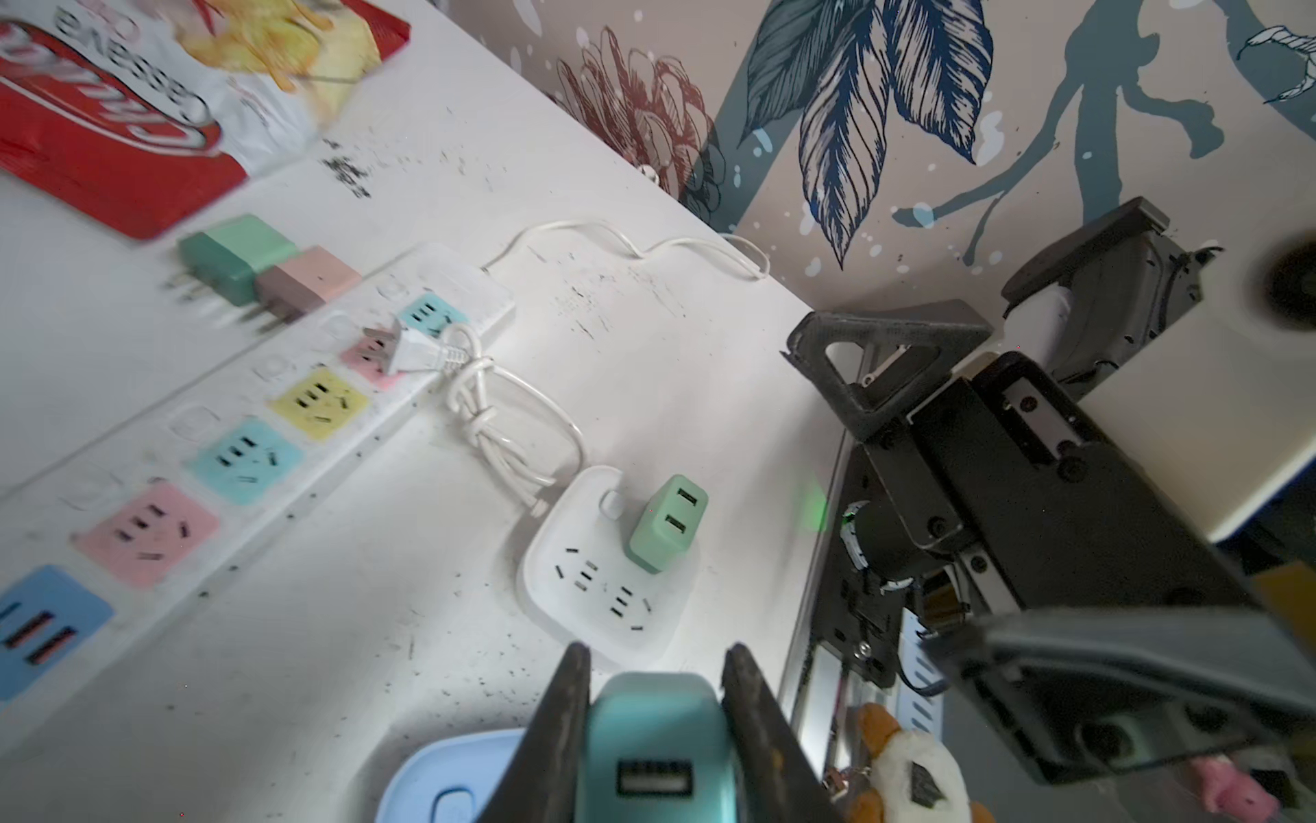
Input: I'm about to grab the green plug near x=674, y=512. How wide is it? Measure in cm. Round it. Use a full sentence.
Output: Measured across, the green plug near x=674, y=512 comes to 3 centimetres.
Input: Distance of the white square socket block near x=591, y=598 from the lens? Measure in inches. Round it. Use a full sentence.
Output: Seen from the camera, the white square socket block near x=591, y=598 lies at a depth of 10 inches.
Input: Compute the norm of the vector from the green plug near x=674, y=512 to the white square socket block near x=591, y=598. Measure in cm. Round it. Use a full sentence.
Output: The direct distance between the green plug near x=674, y=512 and the white square socket block near x=591, y=598 works out to 7 centimetres.
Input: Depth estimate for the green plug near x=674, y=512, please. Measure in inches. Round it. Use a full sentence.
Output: Looking through the camera, the green plug near x=674, y=512 is about 10 inches away.
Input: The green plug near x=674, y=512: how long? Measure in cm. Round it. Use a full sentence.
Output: The overall length of the green plug near x=674, y=512 works out to 5 centimetres.
